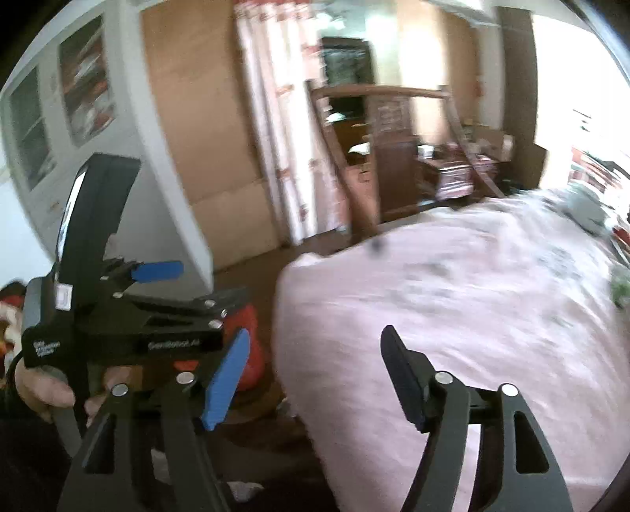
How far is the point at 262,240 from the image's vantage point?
68.12 inches

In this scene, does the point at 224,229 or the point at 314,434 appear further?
the point at 224,229

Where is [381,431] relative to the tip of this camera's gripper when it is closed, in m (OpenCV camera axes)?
(0.046, 0.082, 0.013)

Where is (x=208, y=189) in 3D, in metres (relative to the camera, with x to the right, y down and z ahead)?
(-0.672, -0.491, 1.358)

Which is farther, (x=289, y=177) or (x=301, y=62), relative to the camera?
(x=289, y=177)

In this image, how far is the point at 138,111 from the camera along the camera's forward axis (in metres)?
0.667

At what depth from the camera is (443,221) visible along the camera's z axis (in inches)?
12.26

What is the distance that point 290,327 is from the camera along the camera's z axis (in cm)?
23.0

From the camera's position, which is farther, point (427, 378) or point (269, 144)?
point (269, 144)

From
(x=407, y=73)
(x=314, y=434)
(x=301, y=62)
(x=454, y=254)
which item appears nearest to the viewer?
(x=314, y=434)

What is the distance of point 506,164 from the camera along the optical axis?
159.6 centimetres

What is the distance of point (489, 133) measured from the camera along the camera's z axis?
1.516 m

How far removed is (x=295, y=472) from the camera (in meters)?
0.621

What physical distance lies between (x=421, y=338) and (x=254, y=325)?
1.202 feet

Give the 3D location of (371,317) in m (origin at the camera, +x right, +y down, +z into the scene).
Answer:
(0.051, 0.045, 0.214)

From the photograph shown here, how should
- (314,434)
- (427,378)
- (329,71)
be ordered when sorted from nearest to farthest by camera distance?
1. (427,378)
2. (314,434)
3. (329,71)

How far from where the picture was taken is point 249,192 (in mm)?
1484

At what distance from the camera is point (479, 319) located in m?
0.201

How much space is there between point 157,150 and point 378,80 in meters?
1.750

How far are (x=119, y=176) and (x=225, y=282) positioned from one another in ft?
4.878

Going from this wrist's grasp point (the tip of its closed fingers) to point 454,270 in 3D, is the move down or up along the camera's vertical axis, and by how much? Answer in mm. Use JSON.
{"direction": "up", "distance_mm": 33}

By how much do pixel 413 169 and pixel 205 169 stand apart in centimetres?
116.6

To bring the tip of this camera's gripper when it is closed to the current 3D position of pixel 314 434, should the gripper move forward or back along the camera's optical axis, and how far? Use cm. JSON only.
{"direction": "forward", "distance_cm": 3.1}

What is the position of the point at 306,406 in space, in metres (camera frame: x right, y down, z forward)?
(-0.008, 0.111, 0.171)

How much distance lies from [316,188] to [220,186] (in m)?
0.677

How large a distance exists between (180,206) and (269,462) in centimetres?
129.7

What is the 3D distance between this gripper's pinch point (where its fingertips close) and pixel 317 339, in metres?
0.081
